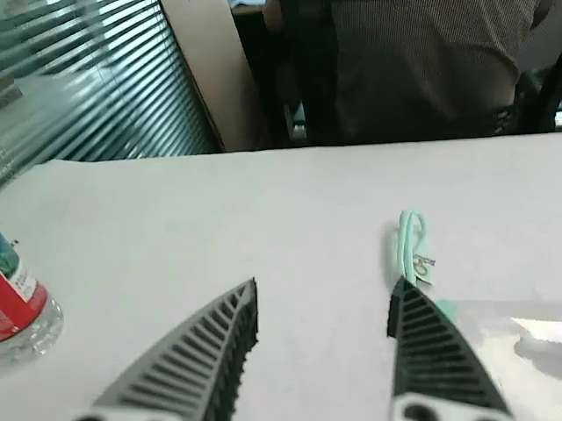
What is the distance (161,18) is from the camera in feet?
3.165

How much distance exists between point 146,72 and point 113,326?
731 mm

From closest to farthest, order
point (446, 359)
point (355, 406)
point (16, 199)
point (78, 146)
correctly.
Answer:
point (446, 359)
point (355, 406)
point (16, 199)
point (78, 146)

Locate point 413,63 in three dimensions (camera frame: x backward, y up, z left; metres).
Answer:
(-0.628, 0.234, -0.208)

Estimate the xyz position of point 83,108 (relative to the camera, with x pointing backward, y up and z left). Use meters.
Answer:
(-0.738, 0.191, 0.366)

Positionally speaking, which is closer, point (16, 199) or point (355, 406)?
point (355, 406)

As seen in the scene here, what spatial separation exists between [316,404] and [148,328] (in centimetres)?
15.3

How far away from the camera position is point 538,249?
13.23 inches

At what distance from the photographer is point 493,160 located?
446 millimetres

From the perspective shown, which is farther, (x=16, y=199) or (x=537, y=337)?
(x=16, y=199)

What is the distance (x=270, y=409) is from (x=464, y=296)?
0.169 m

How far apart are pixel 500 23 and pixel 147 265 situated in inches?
23.21

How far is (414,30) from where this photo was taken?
1.958 feet

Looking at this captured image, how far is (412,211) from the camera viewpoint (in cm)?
38.9

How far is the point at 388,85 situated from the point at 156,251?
1.557 feet

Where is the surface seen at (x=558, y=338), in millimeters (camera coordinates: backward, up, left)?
(-271, -87, -189)

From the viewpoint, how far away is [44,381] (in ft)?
1.003

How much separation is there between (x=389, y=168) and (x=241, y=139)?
0.914 metres

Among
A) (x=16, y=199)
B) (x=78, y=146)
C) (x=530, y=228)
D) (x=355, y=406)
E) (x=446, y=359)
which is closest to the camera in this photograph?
(x=446, y=359)

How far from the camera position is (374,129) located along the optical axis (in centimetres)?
73.9

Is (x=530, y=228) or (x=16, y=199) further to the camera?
(x=16, y=199)

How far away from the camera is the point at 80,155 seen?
0.728m

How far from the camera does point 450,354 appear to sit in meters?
0.091
